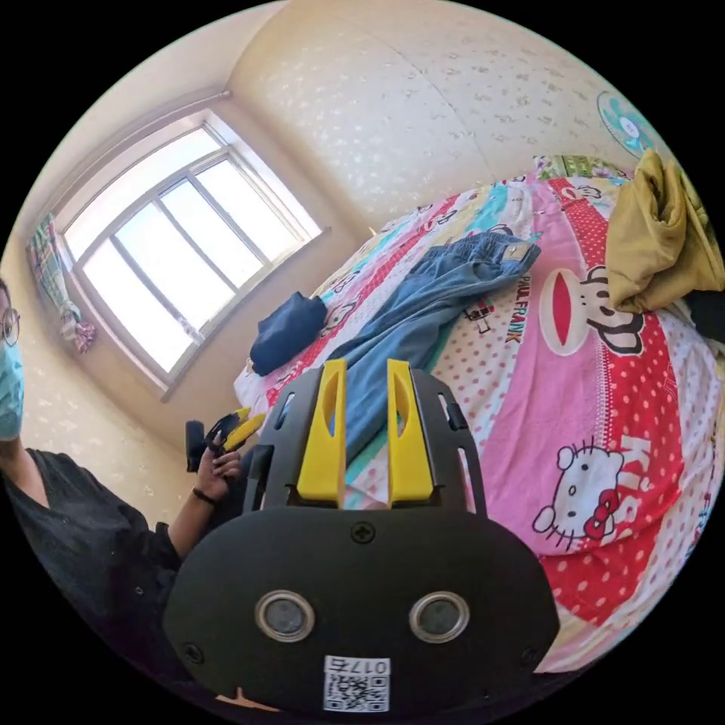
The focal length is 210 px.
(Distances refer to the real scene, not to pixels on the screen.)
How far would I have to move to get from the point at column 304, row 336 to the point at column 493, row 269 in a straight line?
59.2 cm.
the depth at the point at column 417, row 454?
7.0 cm.
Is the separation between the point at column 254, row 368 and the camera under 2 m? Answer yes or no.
Yes.
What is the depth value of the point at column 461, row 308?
34.7 cm.
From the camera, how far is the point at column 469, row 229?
56.8 cm.
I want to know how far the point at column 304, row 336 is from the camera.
70.8 cm.
